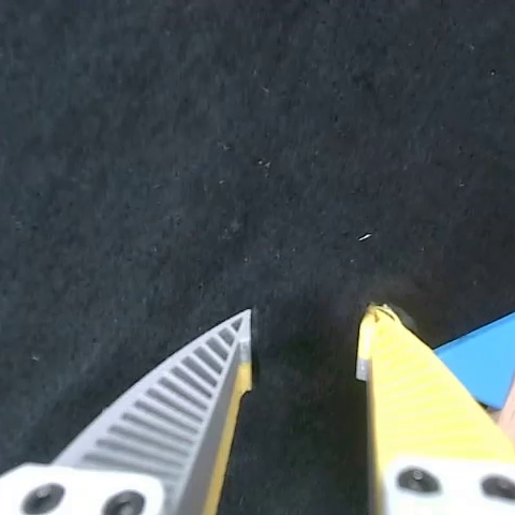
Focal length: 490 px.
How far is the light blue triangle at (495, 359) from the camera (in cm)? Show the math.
Physical size ≈ 2.1 cm
Opposite edges: (480, 328), (509, 388)
Size in pixels = sqrt((509 - 480)^2 + (388 - 328)^2) = 67 px
Distance from the camera = focal length * physical size / size in pixels = 490 * 2.1 / 67 = 15.4 cm
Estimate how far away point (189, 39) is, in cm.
15.9
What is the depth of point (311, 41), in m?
0.164
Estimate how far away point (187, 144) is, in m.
0.156
